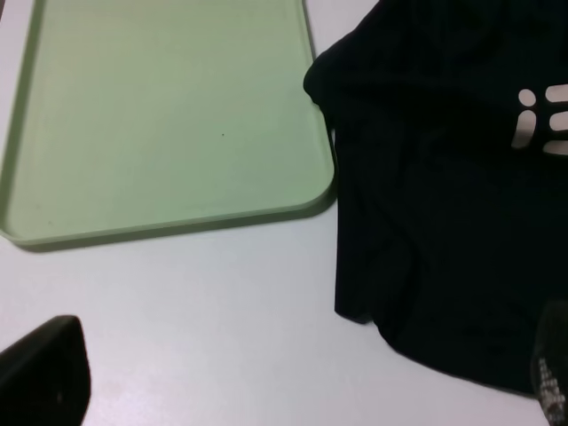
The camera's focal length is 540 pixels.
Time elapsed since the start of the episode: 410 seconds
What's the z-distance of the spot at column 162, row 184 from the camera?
16.9 in
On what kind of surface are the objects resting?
A plain white surface
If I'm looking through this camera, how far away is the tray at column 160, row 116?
18.3 in
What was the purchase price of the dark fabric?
Cannot be determined from the photo
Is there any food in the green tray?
No, the green tray is empty.
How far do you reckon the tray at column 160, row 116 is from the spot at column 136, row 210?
3.7 in
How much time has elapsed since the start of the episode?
The elapsed time is 410 seconds.
